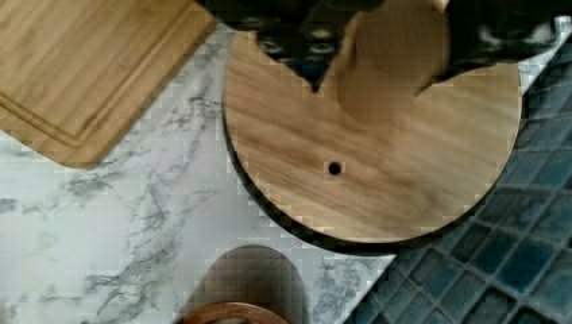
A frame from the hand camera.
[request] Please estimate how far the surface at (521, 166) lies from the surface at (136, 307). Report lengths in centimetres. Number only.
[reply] 32.8
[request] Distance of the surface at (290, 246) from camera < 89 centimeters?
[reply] Yes
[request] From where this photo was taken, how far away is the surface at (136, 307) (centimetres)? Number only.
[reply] 35.3
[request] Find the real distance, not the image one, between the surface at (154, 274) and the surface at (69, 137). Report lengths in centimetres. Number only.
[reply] 13.2
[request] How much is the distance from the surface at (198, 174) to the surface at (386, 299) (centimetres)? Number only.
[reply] 18.7
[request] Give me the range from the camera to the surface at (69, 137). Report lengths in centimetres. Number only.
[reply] 33.4
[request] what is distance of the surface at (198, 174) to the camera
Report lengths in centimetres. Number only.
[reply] 35.5
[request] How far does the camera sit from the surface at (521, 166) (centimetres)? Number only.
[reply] 31.3
